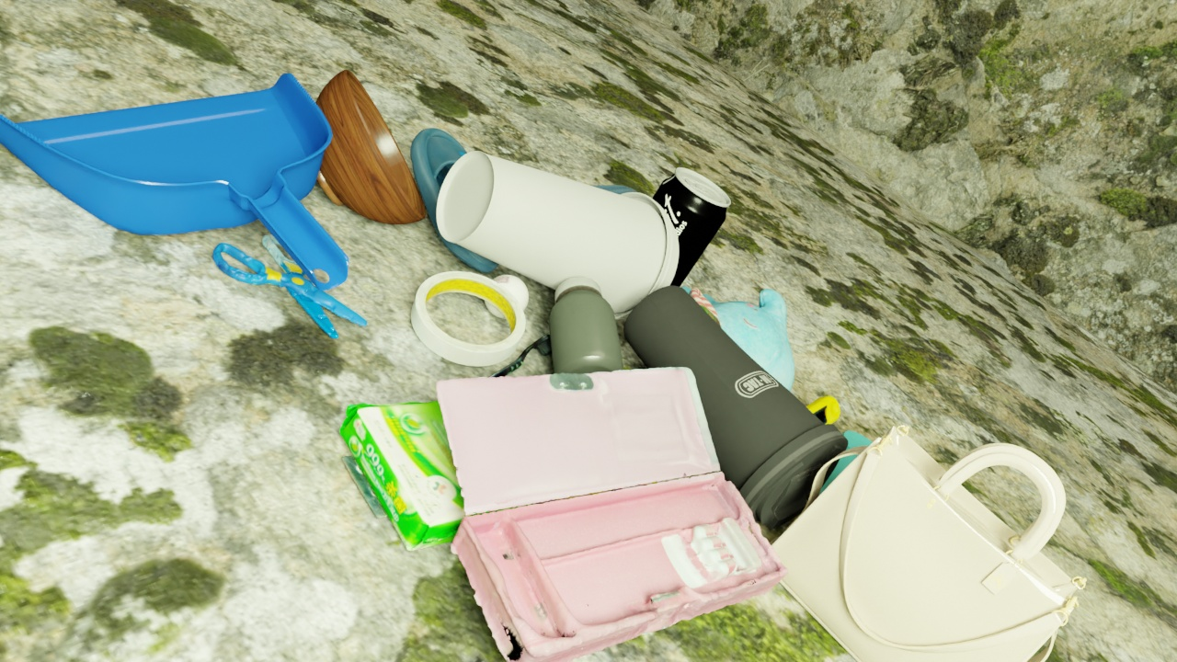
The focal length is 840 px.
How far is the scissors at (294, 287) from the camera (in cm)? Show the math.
Edges: (226, 243), (364, 325)
Physical size across the view ≈ 12.5 cm
Size in pixels = sqrt((364 - 226)^2 + (325 - 243)^2) = 161 px
Distance from the camera = focal length * physical size / size in pixels = 840 * 12.5 / 161 = 65.2 cm
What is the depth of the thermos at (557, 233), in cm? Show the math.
Edges: (444, 178), (676, 271)
Physical size across the view ≈ 23.5 cm
Size in pixels = sqrt((676 - 444)^2 + (271 - 178)^2) = 250 px
Distance from the camera = focal length * physical size / size in pixels = 840 * 23.5 / 250 = 79.0 cm
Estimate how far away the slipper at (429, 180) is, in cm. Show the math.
Edges: (437, 128), (478, 271)
Physical size across the view ≈ 15.0 cm
Size in pixels = sqrt((478 - 437)^2 + (271 - 128)^2) = 149 px
Distance from the camera = focal length * physical size / size in pixels = 840 * 15.0 / 149 = 84.6 cm
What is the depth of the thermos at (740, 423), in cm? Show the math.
Edges: (626, 318), (810, 486)
Physical size across the view ≈ 21.9 cm
Size in pixels = sqrt((810 - 626)^2 + (486 - 318)^2) = 249 px
Distance from the camera = focal length * physical size / size in pixels = 840 * 21.9 / 249 = 73.9 cm
